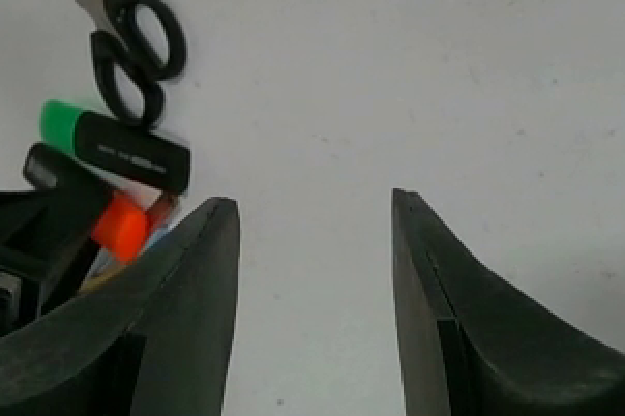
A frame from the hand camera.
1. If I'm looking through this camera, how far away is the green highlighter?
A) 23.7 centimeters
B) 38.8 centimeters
B
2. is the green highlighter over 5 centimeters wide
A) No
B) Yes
A
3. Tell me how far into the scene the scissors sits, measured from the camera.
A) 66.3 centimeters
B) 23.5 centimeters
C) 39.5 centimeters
C
